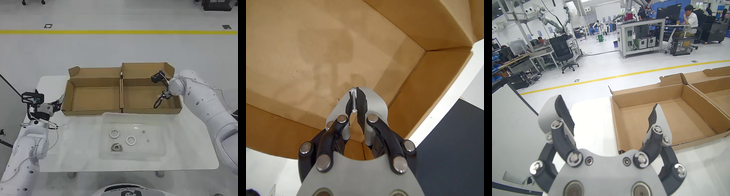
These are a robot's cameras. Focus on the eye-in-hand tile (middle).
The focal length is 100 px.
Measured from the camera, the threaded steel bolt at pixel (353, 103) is 12.4cm away.
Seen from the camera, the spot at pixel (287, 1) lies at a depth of 10.2cm.
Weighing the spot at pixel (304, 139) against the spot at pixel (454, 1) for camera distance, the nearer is the spot at pixel (454, 1).
